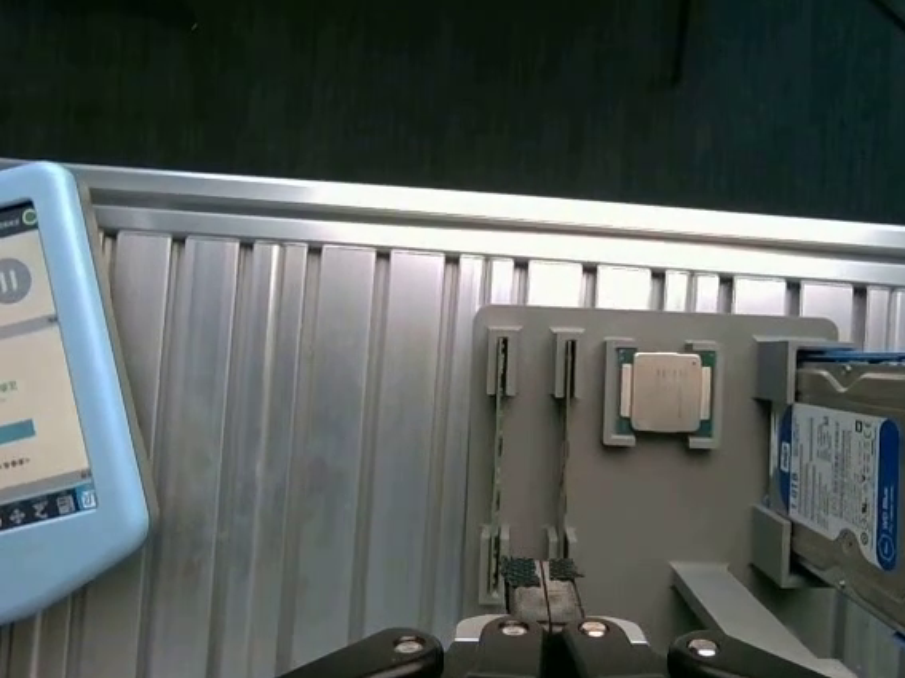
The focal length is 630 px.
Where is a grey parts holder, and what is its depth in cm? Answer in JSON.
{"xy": [655, 503], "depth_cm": 35.3}
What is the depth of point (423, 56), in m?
1.222
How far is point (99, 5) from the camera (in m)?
1.213
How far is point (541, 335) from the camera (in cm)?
35.6
